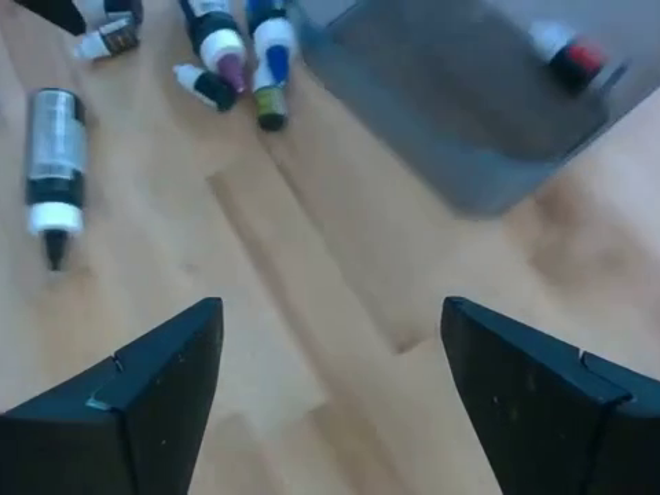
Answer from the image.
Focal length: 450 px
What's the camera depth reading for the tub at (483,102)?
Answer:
roughly 28.8 cm
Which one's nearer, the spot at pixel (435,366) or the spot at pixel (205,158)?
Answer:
the spot at pixel (435,366)
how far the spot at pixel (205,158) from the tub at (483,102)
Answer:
roughly 18.1 cm
